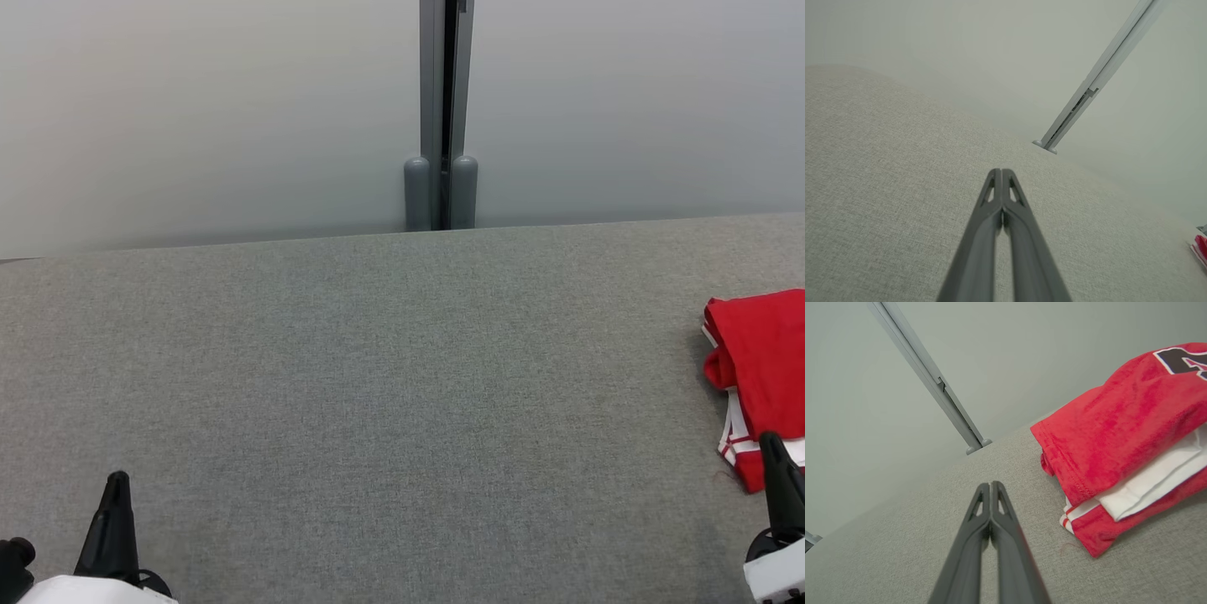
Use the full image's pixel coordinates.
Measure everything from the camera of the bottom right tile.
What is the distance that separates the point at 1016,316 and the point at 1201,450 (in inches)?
24.61

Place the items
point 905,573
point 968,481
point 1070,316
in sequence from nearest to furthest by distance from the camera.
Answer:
point 905,573 → point 968,481 → point 1070,316

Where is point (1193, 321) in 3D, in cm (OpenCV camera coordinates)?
(57.7, -40.3, 68.1)

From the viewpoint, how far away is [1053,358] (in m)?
0.70

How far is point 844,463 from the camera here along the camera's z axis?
0.81 m

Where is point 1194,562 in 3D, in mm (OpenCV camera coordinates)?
(129, 75, 141)

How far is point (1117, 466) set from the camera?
179 millimetres

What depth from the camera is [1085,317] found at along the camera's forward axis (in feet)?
2.15

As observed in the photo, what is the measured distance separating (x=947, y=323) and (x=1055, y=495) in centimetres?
63.1

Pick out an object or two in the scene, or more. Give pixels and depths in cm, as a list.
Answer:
- garment (1137, 428): 18.9 cm
- table (1180, 554): 14.8 cm

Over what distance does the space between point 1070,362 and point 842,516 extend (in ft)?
3.96

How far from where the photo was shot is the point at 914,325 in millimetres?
626

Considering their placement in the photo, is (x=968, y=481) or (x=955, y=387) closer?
(x=968, y=481)

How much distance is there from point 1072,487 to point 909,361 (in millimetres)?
691

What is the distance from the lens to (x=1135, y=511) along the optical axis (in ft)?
0.56

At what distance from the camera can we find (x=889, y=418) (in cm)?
74.0

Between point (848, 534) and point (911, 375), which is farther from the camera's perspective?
point (911, 375)

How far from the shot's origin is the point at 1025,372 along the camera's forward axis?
0.71 meters
